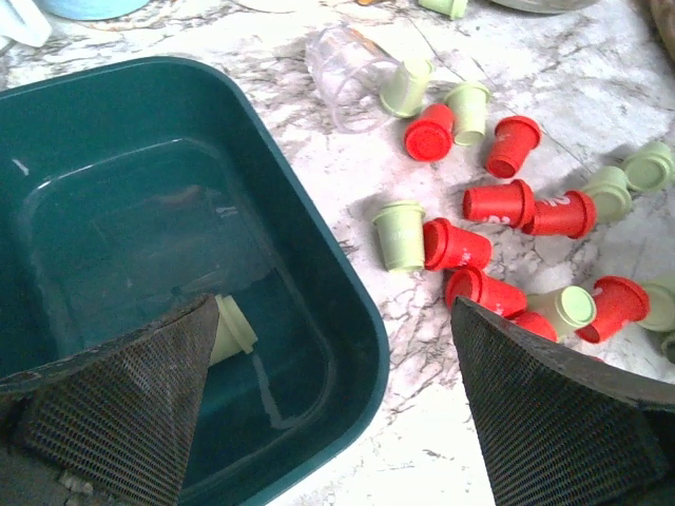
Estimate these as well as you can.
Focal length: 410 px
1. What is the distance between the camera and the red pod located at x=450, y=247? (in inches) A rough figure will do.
10
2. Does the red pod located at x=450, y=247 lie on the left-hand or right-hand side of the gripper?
right
